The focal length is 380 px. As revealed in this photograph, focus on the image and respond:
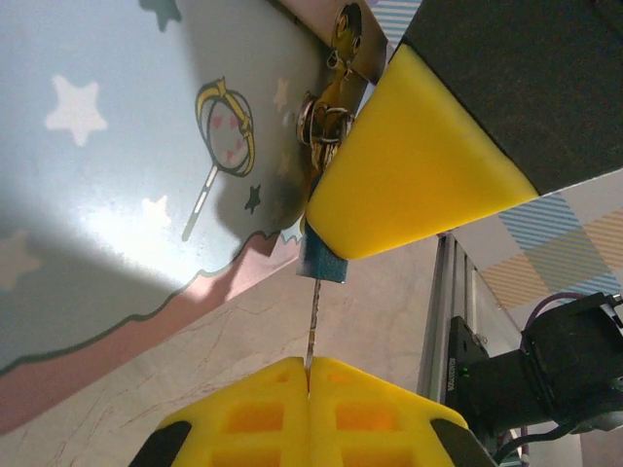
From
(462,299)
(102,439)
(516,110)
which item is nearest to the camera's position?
(516,110)

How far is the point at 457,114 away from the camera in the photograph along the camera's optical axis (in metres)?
0.062

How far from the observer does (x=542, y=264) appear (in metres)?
0.607

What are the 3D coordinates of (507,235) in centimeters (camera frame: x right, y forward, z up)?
(32.4, 61.1, -0.2)

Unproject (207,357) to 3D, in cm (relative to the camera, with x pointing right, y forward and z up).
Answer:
(-4.8, 18.5, -6.0)

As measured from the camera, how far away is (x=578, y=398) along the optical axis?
11.11 inches

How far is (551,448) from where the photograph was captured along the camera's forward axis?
48.7cm

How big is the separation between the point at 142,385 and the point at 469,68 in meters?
0.161

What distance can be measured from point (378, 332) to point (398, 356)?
30mm

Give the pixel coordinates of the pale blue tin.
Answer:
[128,146]

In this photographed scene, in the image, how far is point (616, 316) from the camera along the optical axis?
29.0cm

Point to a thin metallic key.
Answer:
[312,322]

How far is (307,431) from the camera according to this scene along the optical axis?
6.1 centimetres

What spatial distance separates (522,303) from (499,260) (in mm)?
88

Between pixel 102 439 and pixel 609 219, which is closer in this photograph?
pixel 102 439

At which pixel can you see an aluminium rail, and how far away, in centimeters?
[443,303], 45.8 centimeters

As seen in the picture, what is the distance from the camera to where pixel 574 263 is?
589mm

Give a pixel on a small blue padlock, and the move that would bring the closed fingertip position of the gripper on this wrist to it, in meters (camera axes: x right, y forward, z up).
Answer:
(321,266), offset (0.003, -0.002, 0.028)

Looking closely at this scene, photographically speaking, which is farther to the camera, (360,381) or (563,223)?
(563,223)

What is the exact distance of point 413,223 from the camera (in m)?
0.074

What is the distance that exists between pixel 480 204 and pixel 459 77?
0.022m
